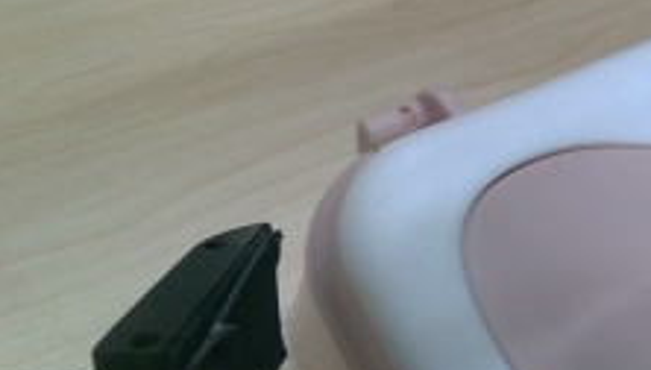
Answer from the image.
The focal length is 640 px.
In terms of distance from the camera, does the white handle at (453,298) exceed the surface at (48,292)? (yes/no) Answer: no
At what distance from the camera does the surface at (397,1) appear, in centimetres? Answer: 31.8
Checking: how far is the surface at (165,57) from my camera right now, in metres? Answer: 0.292
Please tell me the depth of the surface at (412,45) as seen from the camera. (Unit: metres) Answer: 0.312
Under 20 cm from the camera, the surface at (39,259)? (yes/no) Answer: no
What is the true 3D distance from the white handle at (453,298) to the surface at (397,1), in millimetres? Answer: 234
